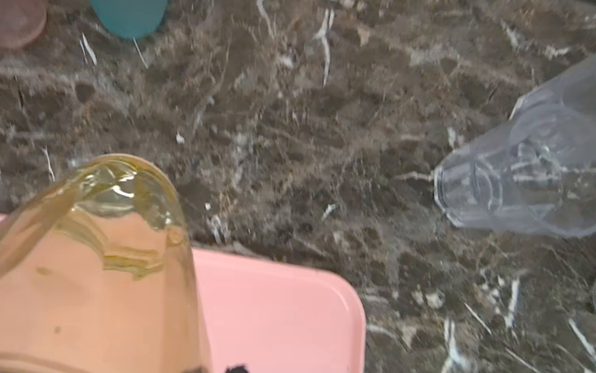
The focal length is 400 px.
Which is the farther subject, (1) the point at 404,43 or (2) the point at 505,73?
(2) the point at 505,73

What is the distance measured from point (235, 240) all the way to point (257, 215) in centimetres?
2.6

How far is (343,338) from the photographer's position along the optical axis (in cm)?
33.1

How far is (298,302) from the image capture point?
1.058ft

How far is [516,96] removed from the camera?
42.9 cm

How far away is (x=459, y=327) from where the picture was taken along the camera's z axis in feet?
1.214

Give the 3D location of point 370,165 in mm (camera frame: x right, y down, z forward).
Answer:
(58, -18, 368)

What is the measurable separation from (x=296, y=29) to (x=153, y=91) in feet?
0.461

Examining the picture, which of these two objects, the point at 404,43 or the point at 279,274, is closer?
the point at 279,274

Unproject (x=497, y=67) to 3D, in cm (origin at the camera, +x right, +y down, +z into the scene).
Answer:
(18.4, -10.8, 42.8)

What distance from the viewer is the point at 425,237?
374 mm

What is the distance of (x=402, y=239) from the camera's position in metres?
0.366

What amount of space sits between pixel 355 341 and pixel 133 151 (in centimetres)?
22.1

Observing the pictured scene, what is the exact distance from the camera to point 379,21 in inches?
15.53

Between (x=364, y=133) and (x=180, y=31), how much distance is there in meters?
0.181

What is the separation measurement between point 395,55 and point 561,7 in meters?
0.197

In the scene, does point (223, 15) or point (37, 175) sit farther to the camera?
point (223, 15)

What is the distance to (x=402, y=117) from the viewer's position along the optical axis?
1.266 feet

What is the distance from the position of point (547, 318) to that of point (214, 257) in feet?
0.948

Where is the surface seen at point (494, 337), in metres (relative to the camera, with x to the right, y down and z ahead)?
(0.154, 0.115, 0.379)

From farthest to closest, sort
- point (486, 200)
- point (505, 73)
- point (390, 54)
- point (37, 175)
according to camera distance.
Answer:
point (505, 73) > point (390, 54) > point (486, 200) > point (37, 175)

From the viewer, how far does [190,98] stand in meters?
0.324

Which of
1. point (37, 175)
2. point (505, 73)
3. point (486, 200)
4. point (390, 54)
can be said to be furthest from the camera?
point (505, 73)
